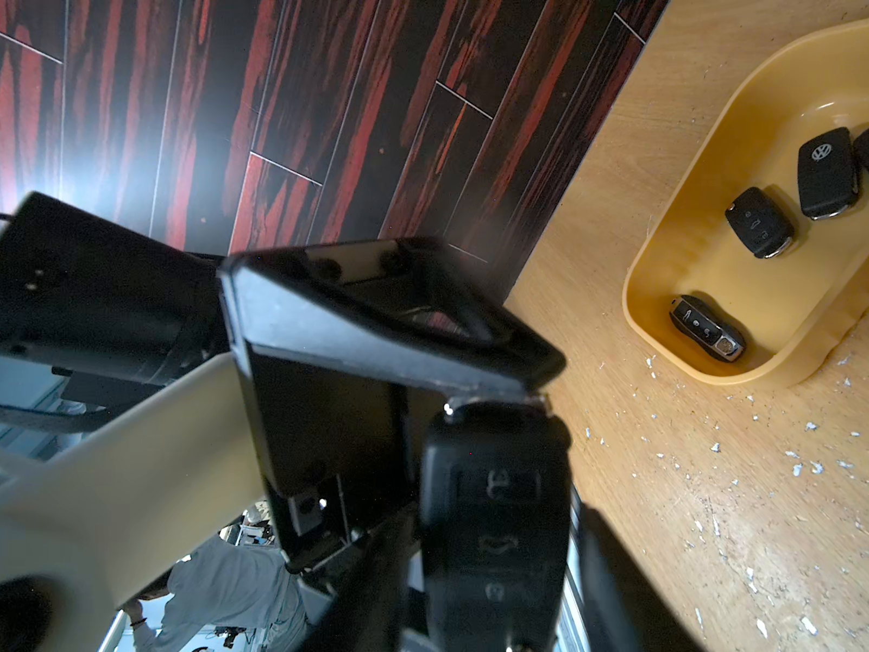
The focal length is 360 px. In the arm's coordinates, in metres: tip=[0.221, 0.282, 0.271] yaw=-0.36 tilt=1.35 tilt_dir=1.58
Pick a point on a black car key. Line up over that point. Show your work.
Black car key: pixel (491, 508)
Spot straight below the gripper: (486, 530)
Offset right in the image: about 0.014 m
Offset up in the image: about 0.001 m
Image right, in the arm's axes = (cos(yaw), sin(yaw)) = (cos(-0.36), sin(-0.36)) = (0.936, -0.352)
Image up, in the arm's axes = (-sin(yaw), cos(yaw)) = (0.352, 0.936)
Move = offset right * image right + offset up * image up = 0.014 * (0.936, -0.352) + 0.001 * (0.352, 0.936) = (0.013, -0.004) m
Goal = tip + move = (0.221, 0.282) + (0.013, -0.004) = (0.234, 0.278) m
Distance to move = sqrt(0.013^2 + (-0.004)^2) = 0.014 m
Lined up before moving (within 0.02 m)? 0.014 < 0.02, so yes
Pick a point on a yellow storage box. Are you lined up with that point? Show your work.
Yellow storage box: pixel (638, 271)
Spot straight below the gripper: (486, 530)
Offset right in the image: about -0.042 m (measured parallel to the ground, though from here the point appears right of the landing spot)
Offset up in the image: about 0.244 m
Image right, in the arm's axes = (cos(yaw), sin(yaw)) = (cos(-0.36), sin(-0.36)) = (0.936, -0.352)
Image up, in the arm's axes = (-sin(yaw), cos(yaw)) = (0.352, 0.936)
Move = offset right * image right + offset up * image up = -0.042 * (0.936, -0.352) + 0.244 * (0.352, 0.936) = (0.047, 0.243) m
Goal = tip + move = (0.221, 0.282) + (0.047, 0.243) = (0.268, 0.525) m
Distance to move = sqrt(0.047^2 + 0.243^2) = 0.248 m
Lined up (within 0.02 m)? 0.248 >= 0.02, so no
